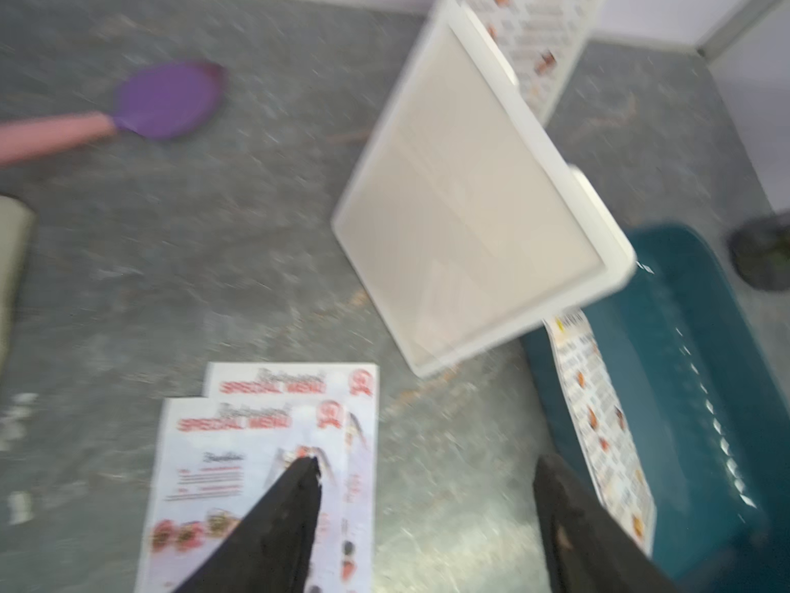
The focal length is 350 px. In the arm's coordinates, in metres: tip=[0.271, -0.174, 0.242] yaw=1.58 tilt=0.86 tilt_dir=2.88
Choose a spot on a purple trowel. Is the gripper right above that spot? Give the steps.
Purple trowel: pixel (168, 97)
Spot straight below the gripper: (343, 434)
Gap right in the image ≈ -0.189 m
Gap up in the image ≈ 0.289 m
Image right, in the arm's axes = (cos(yaw), sin(yaw)) = (cos(1.58), sin(1.58)) = (-0.009, 1.000)
Image up, in the arm's axes = (-sin(yaw), cos(yaw)) = (-1.000, -0.009)
Move = gap right × image right + gap up × image up = -0.189 × (-0.009, 1.000) + 0.289 × (-1.000, -0.009) = (-0.287, -0.192) m
Goal = tip + move = (0.271, -0.174) + (-0.287, -0.192) = (-0.016, -0.366) m
Length of the move = √((-0.287)² + (-0.192)²) = 0.345 m
Lined up (within 0.02 m)? 0.345 ≥ 0.02, so no
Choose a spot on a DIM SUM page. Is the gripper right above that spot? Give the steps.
DIM SUM page: pixel (226, 446)
Spot straight below the gripper: (343, 434)
Gap right in the image ≈ -0.091 m
Gap up in the image ≈ -0.007 m
Image right, in the arm's axes = (cos(yaw), sin(yaw)) = (cos(1.58), sin(1.58)) = (-0.009, 1.000)
Image up, in the arm's axes = (-sin(yaw), cos(yaw)) = (-1.000, -0.009)
Move = gap right × image right + gap up × image up = -0.091 × (-0.009, 1.000) + (-0.007) × (-1.000, -0.009) = (0.008, -0.091) m
Goal = tip + move = (0.271, -0.174) + (0.008, -0.091) = (0.279, -0.265) m
Length of the move = √(0.008² + (-0.091)²) = 0.091 m
Lined up (within 0.02 m)? 0.091 ≥ 0.02, so no
